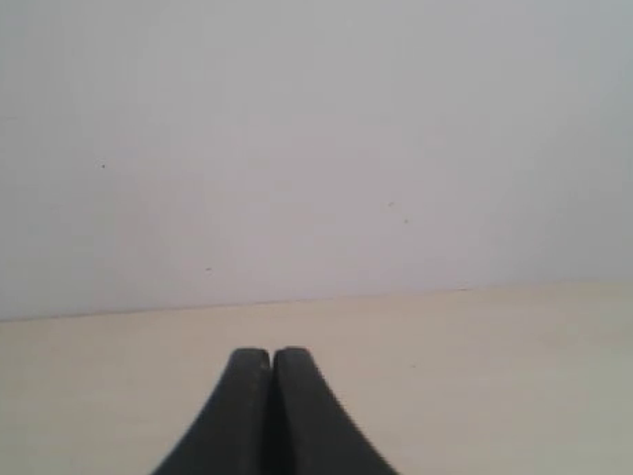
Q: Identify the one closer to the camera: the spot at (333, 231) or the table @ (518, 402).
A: The table @ (518, 402), by the look of it.
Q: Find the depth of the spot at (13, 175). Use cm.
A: 66.7 cm.
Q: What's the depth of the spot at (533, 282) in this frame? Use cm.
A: 72.6 cm or so.
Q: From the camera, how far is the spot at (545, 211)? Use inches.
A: That's 27.5 in.
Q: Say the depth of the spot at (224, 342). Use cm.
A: That's 64.5 cm.
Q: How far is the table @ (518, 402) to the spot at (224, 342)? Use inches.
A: They're about 10.4 in apart.
